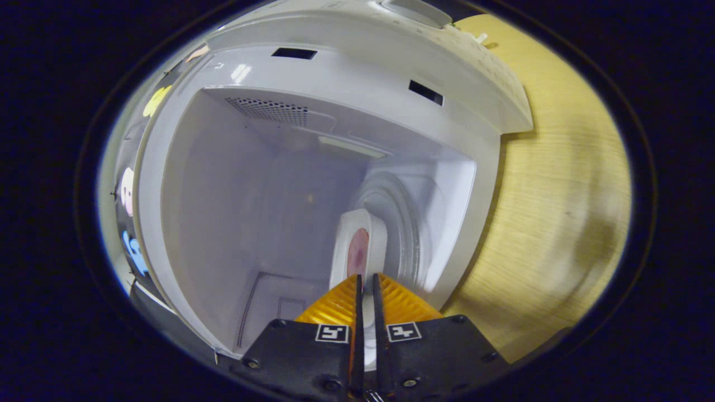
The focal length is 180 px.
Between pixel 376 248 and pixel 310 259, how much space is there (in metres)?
0.267

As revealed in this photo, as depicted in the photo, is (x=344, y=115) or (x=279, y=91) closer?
(x=279, y=91)

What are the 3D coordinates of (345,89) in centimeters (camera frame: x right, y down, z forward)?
(-0.7, -6.3, 7.0)

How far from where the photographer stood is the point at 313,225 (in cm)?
35.5

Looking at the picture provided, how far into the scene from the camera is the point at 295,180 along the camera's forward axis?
329 millimetres

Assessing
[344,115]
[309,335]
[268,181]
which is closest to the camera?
[309,335]

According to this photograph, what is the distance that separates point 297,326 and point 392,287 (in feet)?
0.254

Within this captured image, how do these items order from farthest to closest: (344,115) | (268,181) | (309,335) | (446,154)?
(268,181) > (446,154) > (344,115) > (309,335)

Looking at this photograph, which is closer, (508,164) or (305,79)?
(305,79)

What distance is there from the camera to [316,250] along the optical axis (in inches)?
14.39

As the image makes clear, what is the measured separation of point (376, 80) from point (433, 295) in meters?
0.172

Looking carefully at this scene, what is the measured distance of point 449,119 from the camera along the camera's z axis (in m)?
0.086

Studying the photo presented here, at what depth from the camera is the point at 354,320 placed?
0.077 m

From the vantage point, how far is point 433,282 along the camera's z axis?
0.395 feet

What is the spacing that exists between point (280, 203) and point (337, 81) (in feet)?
1.007

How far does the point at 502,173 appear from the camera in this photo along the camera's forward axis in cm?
12.0

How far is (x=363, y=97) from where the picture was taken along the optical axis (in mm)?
73

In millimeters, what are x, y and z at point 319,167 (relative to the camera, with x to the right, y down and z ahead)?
(-78, -82, 332)

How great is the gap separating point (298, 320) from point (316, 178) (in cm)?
29.7

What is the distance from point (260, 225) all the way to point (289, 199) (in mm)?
83

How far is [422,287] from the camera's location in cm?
12.9

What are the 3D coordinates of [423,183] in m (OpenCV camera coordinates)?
(0.057, -0.022, 0.152)

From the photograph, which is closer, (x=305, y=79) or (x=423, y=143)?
(x=305, y=79)
